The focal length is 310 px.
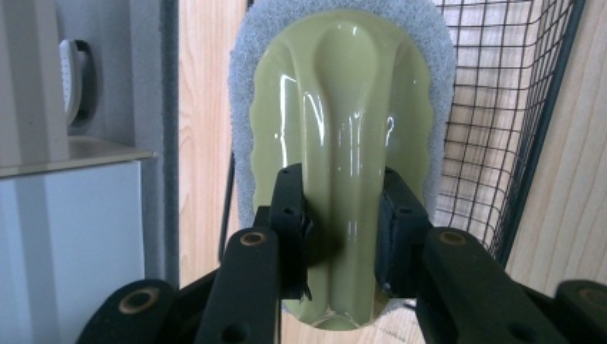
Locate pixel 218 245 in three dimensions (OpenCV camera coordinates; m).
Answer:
(-0.102, 0.087, 0.369)

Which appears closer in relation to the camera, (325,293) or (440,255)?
(440,255)

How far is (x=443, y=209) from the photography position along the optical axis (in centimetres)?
23.2

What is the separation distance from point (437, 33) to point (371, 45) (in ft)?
0.108

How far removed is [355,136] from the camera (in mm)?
80

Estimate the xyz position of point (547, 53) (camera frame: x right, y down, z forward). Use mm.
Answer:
(150, -73, 189)

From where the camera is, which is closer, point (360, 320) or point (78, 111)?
point (360, 320)

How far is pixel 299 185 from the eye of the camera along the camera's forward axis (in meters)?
0.088

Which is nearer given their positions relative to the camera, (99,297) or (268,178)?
(268,178)

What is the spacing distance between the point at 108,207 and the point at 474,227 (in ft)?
4.427

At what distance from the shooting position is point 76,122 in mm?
1679

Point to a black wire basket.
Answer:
(503, 108)

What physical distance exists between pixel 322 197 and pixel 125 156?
1.402m

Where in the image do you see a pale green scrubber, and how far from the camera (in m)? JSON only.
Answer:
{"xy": [344, 108], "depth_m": 0.080}

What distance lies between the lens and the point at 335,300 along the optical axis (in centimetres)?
9.1

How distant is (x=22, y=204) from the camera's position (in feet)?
3.275

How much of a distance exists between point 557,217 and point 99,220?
1399mm

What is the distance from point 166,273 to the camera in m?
1.420

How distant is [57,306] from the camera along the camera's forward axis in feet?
3.769
